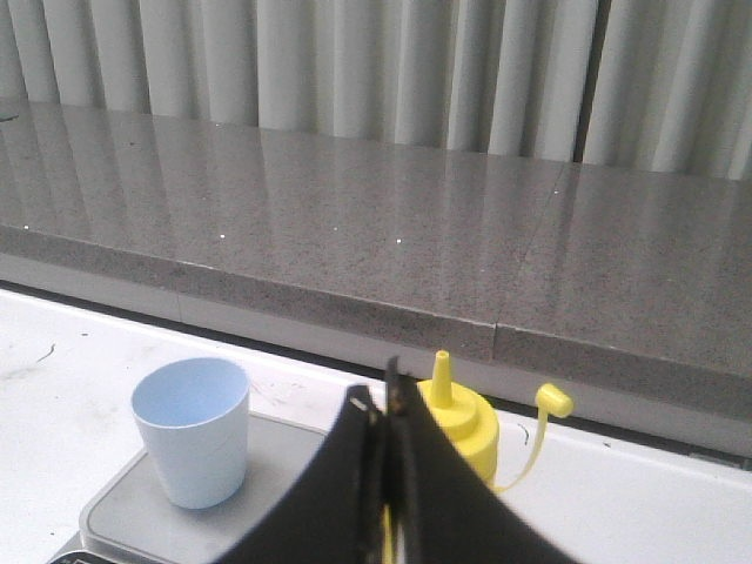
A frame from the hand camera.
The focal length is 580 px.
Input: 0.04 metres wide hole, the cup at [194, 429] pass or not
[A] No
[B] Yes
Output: [A] No
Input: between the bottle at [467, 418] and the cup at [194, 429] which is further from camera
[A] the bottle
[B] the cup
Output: [B] the cup
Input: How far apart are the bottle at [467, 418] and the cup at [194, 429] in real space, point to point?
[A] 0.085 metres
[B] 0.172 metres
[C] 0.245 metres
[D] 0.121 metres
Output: [B] 0.172 metres
